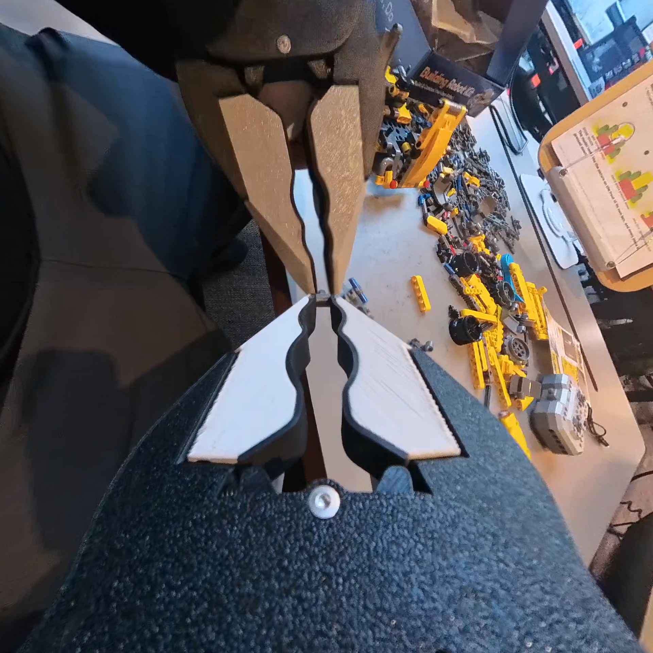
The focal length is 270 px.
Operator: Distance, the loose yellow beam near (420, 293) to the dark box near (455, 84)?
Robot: 36.8 cm or so.
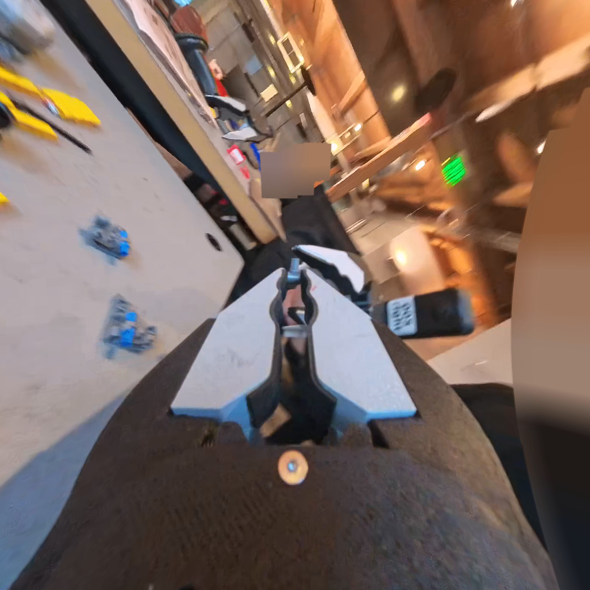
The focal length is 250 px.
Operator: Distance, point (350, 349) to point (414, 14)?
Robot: 444.1 cm or so.
